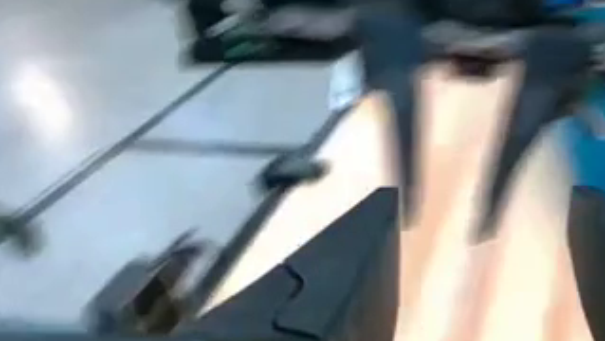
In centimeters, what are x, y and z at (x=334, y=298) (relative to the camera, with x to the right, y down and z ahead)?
(0.4, 1.3, 6.7)

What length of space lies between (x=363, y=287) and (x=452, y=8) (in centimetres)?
18.3

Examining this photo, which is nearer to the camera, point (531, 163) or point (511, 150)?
point (511, 150)

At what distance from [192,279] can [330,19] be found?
24.7 cm

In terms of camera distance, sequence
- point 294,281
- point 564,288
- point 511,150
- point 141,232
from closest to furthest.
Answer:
point 294,281, point 511,150, point 564,288, point 141,232

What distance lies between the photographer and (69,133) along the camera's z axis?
2.782 m

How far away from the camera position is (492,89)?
0.594 meters

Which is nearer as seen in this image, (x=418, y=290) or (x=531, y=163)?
(x=418, y=290)

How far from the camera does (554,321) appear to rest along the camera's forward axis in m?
0.344

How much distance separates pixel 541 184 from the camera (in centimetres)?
44.9

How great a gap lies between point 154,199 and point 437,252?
186.6 centimetres

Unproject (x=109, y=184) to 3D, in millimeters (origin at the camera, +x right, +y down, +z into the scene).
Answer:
(-673, 41, 2374)

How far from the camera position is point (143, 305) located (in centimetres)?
38.6

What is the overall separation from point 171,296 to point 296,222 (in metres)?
0.119

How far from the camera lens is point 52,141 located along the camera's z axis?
9.007ft

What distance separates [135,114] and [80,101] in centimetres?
39.1

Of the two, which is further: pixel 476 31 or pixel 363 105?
pixel 363 105

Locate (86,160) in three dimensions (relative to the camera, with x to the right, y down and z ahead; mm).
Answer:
(-806, -51, 2542)

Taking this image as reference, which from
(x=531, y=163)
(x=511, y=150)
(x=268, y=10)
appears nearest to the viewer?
(x=511, y=150)

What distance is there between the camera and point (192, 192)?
2.187 metres

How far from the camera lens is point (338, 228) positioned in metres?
0.087

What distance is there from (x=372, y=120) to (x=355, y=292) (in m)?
0.543

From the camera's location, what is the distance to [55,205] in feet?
7.641
